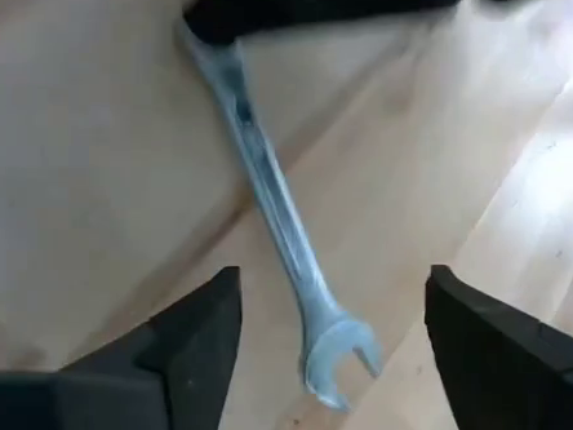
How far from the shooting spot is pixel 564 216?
241 mm

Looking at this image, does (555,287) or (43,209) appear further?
(555,287)

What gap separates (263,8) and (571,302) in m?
0.245

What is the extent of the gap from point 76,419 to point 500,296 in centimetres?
21.8

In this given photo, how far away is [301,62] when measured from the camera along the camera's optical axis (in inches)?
6.16

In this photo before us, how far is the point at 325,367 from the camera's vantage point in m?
0.161

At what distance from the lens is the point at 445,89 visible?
19.4 cm

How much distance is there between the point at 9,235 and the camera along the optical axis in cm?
11.4

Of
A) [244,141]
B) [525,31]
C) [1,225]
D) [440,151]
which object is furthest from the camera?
[525,31]

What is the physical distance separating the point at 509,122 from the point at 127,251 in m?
0.198

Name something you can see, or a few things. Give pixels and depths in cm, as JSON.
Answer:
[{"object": "silver wrench", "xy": [276, 213], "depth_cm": 15.1}]

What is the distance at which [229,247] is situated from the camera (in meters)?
0.143

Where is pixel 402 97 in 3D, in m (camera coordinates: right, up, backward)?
(0.050, 0.051, -0.181)

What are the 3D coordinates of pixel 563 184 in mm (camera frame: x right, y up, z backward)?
(164, 18, -241)

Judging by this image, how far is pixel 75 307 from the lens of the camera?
0.121m

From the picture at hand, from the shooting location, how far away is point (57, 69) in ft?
0.391

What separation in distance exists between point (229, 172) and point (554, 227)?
199 millimetres

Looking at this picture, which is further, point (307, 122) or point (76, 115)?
point (307, 122)
